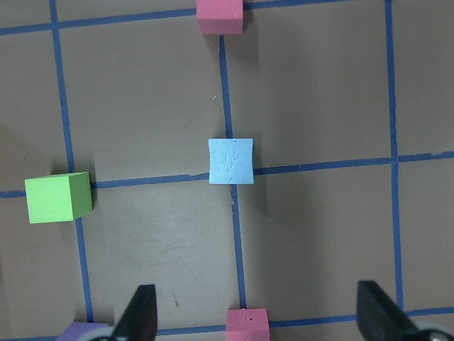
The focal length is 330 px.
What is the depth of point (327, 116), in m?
0.482
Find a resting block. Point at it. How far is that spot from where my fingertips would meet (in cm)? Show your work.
Where the fingertips would meet: at (254, 289), depth ~ 16.0 cm
Resting block: at (57, 198), depth ~ 43.8 cm
Ahead = object depth - fingertip depth = 43.8 - 16.0 = 27.8 cm
Right of the fingertips ~ -24.0 cm
Down from the fingertips ~ -2.2 cm
Distance = sqrt(ahead**2 + right**2 + down**2) = sqrt(27.8**2 + (-24.0)**2 + (-2.2)**2) = 36.8 cm
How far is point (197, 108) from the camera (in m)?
0.485
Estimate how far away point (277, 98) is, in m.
0.482
